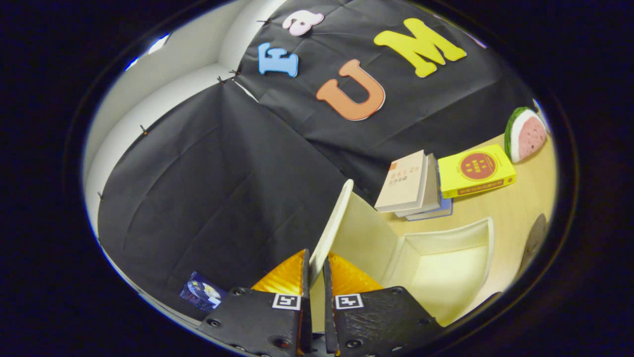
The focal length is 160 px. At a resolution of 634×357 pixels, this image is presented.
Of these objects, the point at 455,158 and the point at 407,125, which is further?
the point at 407,125

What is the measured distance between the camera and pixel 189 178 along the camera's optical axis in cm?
67.5

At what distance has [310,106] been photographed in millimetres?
907

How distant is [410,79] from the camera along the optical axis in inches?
18.84

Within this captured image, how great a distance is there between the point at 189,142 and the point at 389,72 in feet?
3.94

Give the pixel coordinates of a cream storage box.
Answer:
[446,267]

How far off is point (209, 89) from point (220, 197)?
1060 mm

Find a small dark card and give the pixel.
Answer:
(200, 291)

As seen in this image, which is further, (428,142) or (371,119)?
(371,119)

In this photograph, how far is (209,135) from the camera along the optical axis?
79.9cm

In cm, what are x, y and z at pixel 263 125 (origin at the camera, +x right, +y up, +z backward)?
(-39.3, 43.2, -97.1)

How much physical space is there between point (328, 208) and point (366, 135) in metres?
0.53

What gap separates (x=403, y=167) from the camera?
1.981 feet

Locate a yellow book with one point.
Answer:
[475,171]

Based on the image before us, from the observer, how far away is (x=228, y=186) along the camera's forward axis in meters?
0.80

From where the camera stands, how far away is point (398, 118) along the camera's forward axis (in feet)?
2.17

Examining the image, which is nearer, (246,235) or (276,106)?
(246,235)

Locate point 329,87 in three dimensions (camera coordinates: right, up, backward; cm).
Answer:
(4.2, 61.4, -75.6)

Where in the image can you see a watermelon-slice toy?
[526,134]

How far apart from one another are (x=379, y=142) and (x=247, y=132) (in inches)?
32.04

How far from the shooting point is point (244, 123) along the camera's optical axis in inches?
36.31
